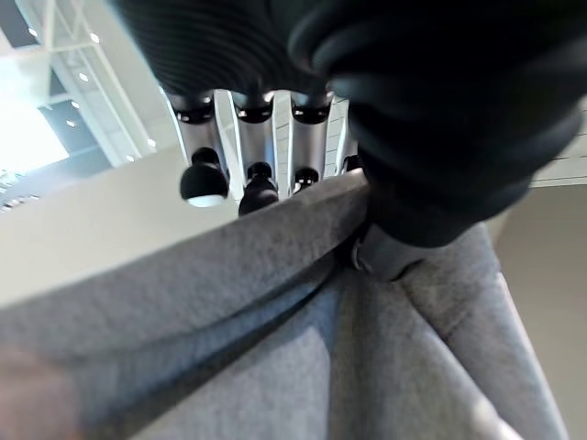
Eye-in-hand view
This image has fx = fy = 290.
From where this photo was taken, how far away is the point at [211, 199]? 0.135 m.
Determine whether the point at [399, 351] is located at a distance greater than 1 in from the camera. Yes.
